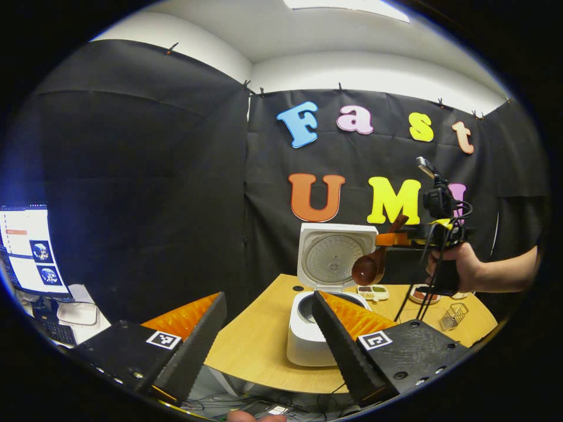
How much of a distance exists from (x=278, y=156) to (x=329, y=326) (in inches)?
43.90

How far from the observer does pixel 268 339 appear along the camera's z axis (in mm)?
450

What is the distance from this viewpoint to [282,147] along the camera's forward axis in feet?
3.62

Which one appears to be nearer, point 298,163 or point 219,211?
point 219,211

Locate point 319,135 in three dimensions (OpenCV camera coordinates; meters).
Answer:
(0.236, -0.521, 1.042)

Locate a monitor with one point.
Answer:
(25, 248)

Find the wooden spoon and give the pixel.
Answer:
[369, 269]

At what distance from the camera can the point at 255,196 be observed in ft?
3.67

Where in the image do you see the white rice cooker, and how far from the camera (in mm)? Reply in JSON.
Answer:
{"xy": [307, 337], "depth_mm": 296}

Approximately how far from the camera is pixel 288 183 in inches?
43.49

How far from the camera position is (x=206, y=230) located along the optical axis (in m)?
0.88

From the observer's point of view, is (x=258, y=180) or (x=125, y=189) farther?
(x=258, y=180)

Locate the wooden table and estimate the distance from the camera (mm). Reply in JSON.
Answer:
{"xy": [254, 345], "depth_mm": 410}

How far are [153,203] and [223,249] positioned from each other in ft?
1.64

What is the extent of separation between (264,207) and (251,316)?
0.72 metres

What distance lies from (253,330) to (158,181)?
720 mm

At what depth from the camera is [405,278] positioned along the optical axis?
35.07 inches

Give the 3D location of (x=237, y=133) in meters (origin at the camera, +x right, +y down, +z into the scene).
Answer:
(-0.260, -0.528, 1.019)

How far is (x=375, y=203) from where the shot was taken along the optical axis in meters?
0.97

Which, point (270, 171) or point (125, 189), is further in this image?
point (270, 171)

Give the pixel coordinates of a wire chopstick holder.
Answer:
(453, 316)

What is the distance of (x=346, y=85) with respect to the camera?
0.98 m
